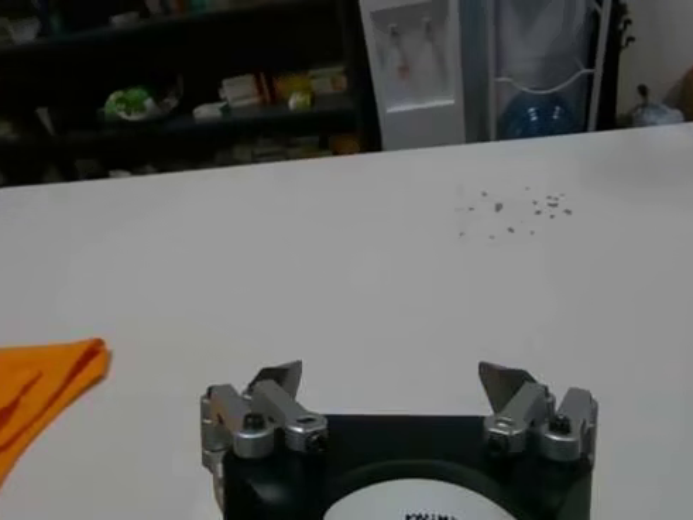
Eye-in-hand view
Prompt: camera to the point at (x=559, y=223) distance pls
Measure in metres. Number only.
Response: 0.459

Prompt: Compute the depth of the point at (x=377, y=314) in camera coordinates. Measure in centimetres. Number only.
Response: 42.1

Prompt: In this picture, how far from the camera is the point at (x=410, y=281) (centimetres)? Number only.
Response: 44.5

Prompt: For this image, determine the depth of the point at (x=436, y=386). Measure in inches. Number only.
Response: 13.8

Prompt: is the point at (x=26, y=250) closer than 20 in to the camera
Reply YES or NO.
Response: NO

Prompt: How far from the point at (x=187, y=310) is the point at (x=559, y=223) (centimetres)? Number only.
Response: 38.9

